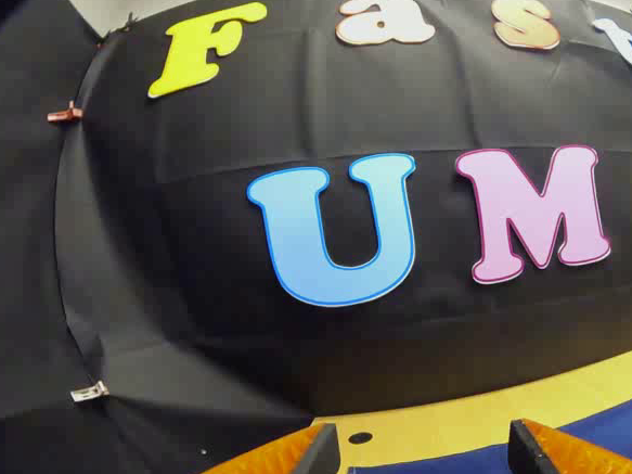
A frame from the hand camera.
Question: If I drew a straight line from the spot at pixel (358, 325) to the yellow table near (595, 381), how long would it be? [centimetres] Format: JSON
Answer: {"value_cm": 56.3}

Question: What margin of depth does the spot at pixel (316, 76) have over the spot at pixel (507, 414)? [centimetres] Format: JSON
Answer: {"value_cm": 14.9}

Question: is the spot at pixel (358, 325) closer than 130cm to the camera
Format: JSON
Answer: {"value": true}

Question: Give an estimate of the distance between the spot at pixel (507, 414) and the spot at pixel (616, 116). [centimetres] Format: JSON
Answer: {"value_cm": 83.7}

